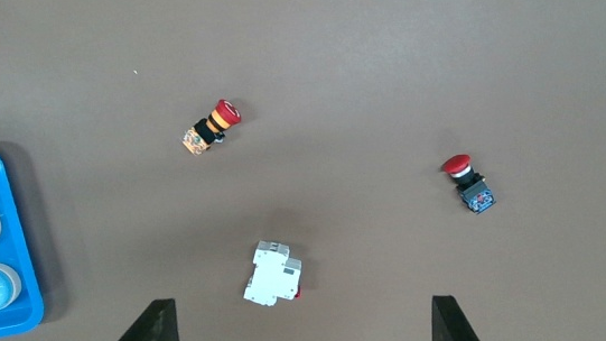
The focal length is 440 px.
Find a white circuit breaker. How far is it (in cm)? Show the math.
Position in the image: (272, 274)
Edge pixels: (267, 305), (283, 244)
Apparent size = √((283 - 267)² + (305 - 244)²) = 63 px
Physical size ≈ 8.3 cm
Depth = focal length · physical size / apparent size = 440 · 8.3 / 63 = 58.0 cm
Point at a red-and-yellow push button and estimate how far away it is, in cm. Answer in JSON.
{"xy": [210, 127], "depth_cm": 56.3}
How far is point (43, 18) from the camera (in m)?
0.564
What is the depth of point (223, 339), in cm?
63.3
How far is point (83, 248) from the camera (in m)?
0.609
